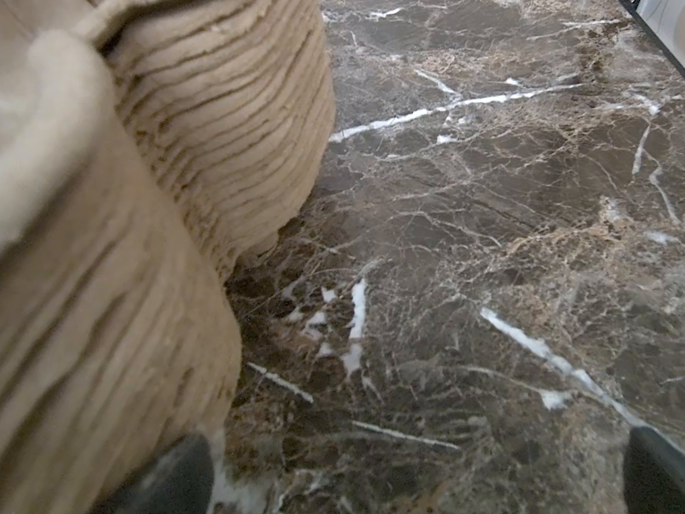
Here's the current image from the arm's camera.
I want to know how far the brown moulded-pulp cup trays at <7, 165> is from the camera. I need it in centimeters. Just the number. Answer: 5.9
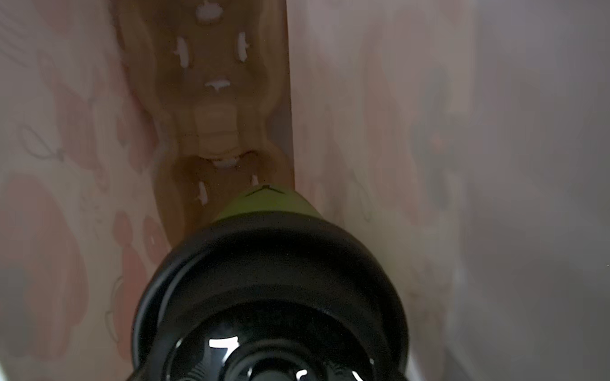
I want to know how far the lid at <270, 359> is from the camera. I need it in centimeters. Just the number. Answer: 7.5
